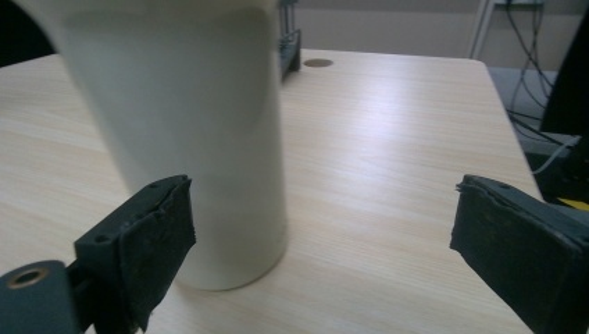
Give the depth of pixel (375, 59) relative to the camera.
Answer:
Roughly 514 mm
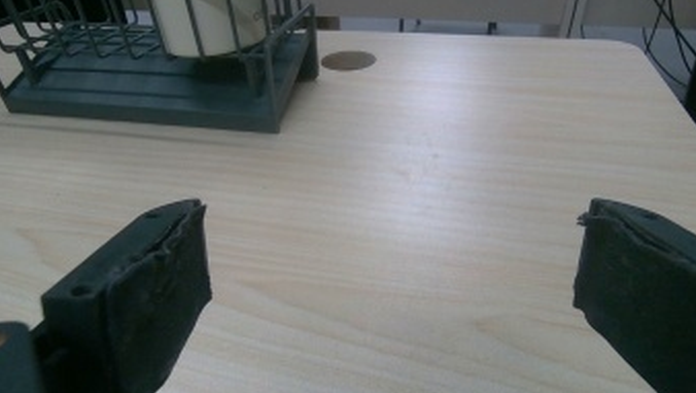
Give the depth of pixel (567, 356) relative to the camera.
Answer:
Roughly 161 mm
